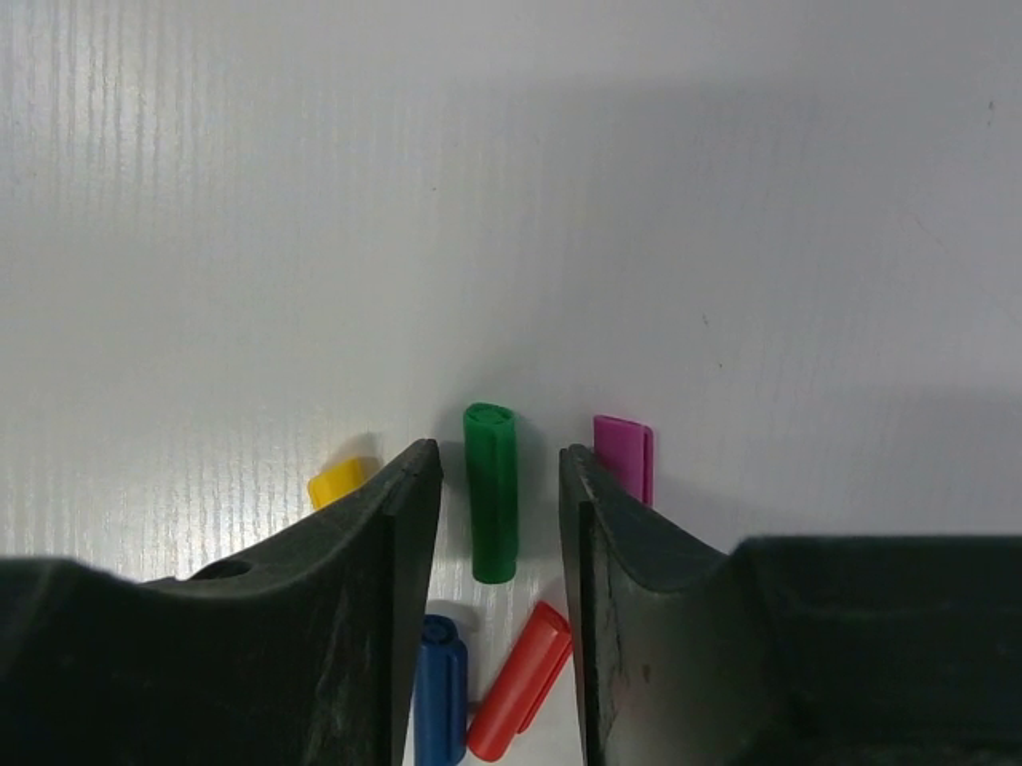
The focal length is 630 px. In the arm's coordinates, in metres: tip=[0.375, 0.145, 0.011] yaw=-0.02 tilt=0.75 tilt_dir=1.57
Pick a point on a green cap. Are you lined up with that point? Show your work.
Green cap: at (491, 450)
Going straight down, the gripper lands at: (510, 449)
Gap right in the image ~ -0.004 m
Gap up in the image ~ 0.001 m
Image right, in the arm's axes = (cos(yaw), sin(yaw)) = (cos(-0.02), sin(-0.02)) = (1.000, -0.020)
Image up, in the arm's axes = (-sin(yaw), cos(yaw)) = (0.020, 1.000)
Move = gap right * image right + gap up * image up = -0.004 * (1.000, -0.020) + 0.001 * (0.020, 1.000) = (-0.004, 0.001) m
Goal = tip + move = (0.375, 0.145) + (-0.004, 0.001) = (0.371, 0.146) m
Length of the move = sqrt((-0.004)**2 + 0.001**2) = 0.004 m
Lined up (within 0.02 m)? 0.004 < 0.02, so yes
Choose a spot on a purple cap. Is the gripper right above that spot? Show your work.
Purple cap: at (623, 442)
Going straight down, the gripper lands at: (510, 449)
Gap right in the image ~ 0.026 m
Gap up in the image ~ 0.003 m
Image right, in the arm's axes = (cos(yaw), sin(yaw)) = (cos(-0.02), sin(-0.02)) = (1.000, -0.020)
Image up, in the arm's axes = (-sin(yaw), cos(yaw)) = (0.020, 1.000)
Move = gap right * image right + gap up * image up = 0.026 * (1.000, -0.020) + 0.003 * (0.020, 1.000) = (0.026, 0.002) m
Goal = tip + move = (0.375, 0.145) + (0.026, 0.002) = (0.401, 0.147) m
Length of the move = sqrt(0.026**2 + 0.002**2) = 0.026 m
Lined up (within 0.02 m)? 0.026 >= 0.02, so no
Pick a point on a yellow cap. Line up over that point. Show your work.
Yellow cap: at (342, 477)
Going straight down, the gripper lands at: (510, 449)
Gap right in the image ~ -0.038 m
Gap up in the image ~ -0.006 m
Image right, in the arm's axes = (cos(yaw), sin(yaw)) = (cos(-0.02), sin(-0.02)) = (1.000, -0.020)
Image up, in the arm's axes = (-sin(yaw), cos(yaw)) = (0.020, 1.000)
Move = gap right * image right + gap up * image up = -0.038 * (1.000, -0.020) + (-0.006) * (0.020, 1.000) = (-0.038, -0.005) m
Goal = tip + move = (0.375, 0.145) + (-0.038, -0.005) = (0.337, 0.140) m
Length of the move = sqrt((-0.038)**2 + (-0.005)**2) = 0.038 m
Lined up to begin with (within 0.02 m)? 0.038 >= 0.02, so no
